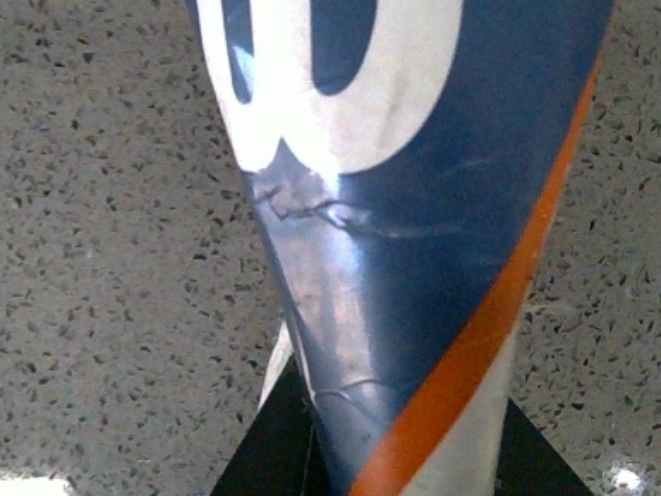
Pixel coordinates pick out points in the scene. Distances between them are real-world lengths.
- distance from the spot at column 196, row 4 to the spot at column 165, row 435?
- ~4.8 inches
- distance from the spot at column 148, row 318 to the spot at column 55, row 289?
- ~0.9 inches
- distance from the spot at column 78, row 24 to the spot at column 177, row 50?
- ~0.9 inches
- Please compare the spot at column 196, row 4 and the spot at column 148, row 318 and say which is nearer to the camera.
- Going with the spot at column 196, row 4.
